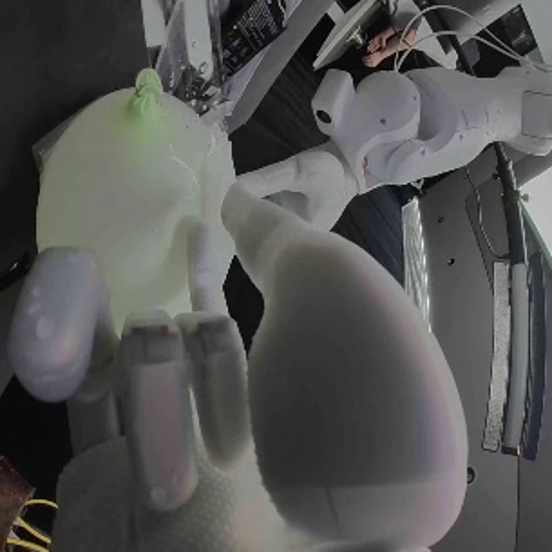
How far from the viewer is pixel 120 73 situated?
0.141 metres

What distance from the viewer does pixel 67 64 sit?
9.3 centimetres

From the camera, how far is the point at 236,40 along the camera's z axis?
229 millimetres

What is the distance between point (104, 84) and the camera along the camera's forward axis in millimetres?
133

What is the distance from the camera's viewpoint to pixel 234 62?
0.269m
